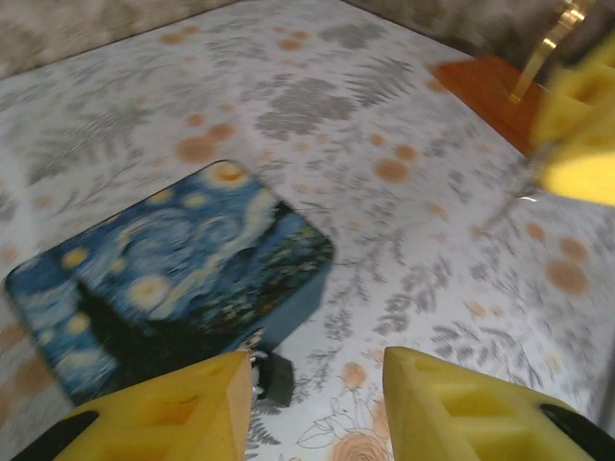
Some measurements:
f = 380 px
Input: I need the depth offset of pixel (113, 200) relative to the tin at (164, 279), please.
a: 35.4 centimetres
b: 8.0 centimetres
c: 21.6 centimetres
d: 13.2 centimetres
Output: d
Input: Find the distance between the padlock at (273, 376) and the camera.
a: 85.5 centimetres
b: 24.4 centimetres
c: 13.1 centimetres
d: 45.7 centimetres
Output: b
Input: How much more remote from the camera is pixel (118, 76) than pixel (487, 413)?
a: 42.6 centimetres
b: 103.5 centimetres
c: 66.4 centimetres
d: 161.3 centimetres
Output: a
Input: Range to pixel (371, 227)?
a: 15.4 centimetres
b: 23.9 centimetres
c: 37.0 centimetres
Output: c
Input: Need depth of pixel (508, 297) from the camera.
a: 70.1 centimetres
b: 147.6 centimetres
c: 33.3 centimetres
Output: c
